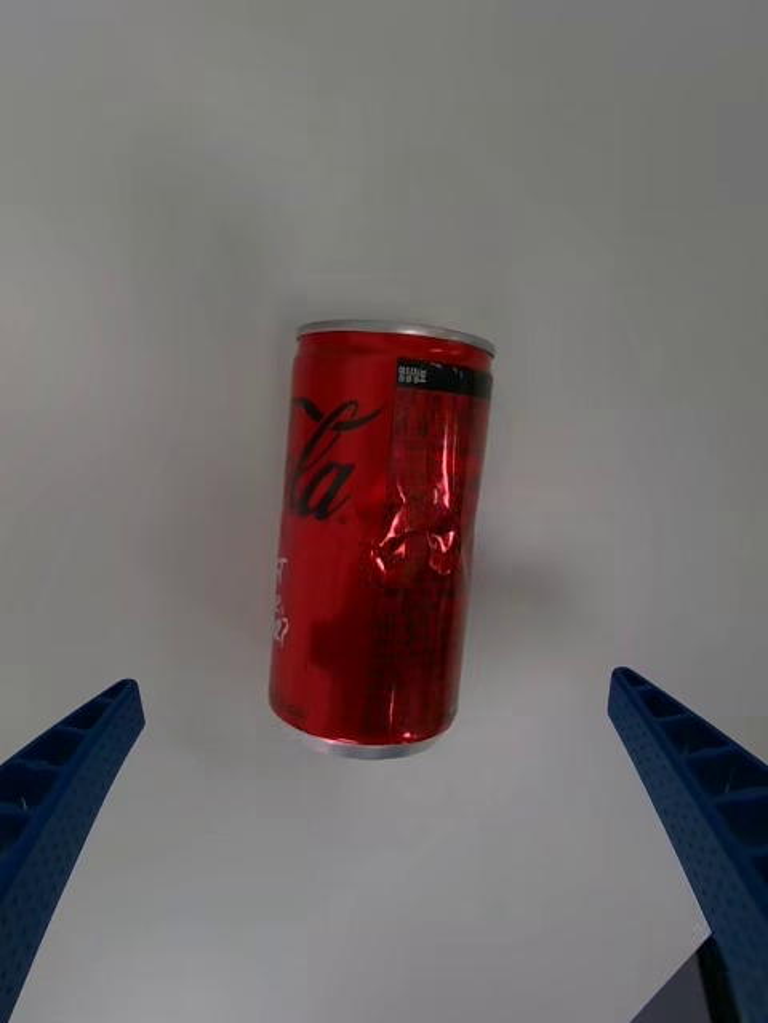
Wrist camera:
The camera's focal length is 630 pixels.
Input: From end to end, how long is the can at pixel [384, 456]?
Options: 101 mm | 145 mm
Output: 101 mm
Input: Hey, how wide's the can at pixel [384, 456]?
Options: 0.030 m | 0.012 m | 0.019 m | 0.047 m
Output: 0.047 m
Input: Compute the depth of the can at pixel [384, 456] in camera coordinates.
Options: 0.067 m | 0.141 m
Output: 0.141 m
